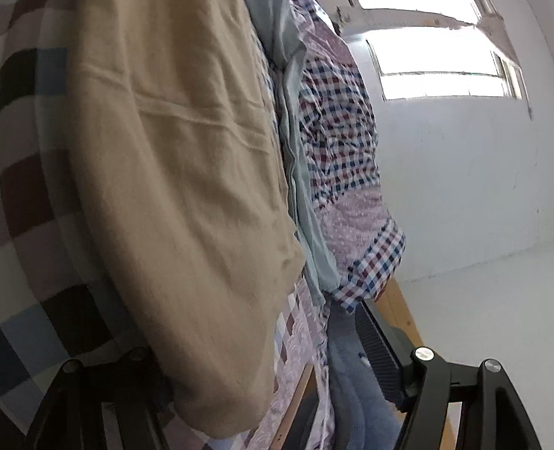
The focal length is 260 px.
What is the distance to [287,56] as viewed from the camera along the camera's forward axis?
1.778 feet

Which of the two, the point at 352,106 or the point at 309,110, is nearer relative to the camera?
the point at 309,110

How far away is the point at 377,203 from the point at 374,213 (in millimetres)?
84

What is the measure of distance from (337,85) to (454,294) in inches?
51.65

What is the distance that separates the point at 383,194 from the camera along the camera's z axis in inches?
55.79

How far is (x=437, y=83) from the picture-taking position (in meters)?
1.23

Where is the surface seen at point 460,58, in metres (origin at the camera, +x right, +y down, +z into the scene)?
(1.234, -1.154, 1.126)

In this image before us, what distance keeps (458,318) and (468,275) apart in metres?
0.45

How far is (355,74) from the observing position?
95.3 cm

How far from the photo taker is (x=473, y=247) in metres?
1.37

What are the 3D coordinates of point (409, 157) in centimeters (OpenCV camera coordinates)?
(77.4, -40.4, 132.3)

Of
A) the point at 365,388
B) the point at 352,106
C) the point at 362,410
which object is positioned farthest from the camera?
the point at 352,106

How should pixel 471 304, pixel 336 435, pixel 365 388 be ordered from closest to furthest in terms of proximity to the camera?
pixel 336 435 < pixel 365 388 < pixel 471 304

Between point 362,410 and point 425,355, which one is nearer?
point 425,355

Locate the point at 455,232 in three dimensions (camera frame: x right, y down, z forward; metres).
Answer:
(1.157, 0.039, 1.376)

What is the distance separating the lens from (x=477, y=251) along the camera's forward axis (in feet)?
4.49

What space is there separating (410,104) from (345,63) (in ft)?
1.93

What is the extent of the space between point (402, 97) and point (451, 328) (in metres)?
1.31

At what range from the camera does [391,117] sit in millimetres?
1286

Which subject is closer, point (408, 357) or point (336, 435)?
point (408, 357)

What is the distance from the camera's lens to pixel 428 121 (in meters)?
1.24

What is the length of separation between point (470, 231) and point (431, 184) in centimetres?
44.9

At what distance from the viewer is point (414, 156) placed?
131.5 centimetres
